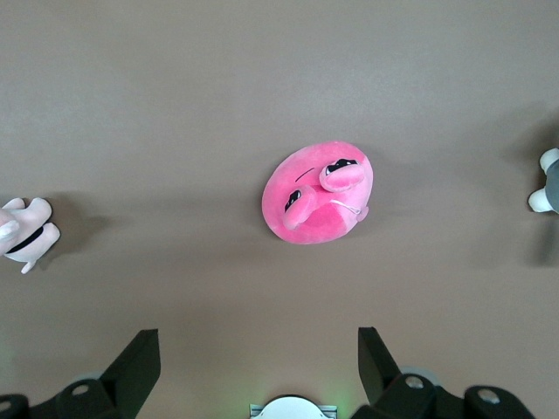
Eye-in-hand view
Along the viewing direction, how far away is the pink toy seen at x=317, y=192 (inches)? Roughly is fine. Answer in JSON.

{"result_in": 18}

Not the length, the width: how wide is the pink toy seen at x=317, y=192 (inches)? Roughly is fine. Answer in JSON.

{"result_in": 7}

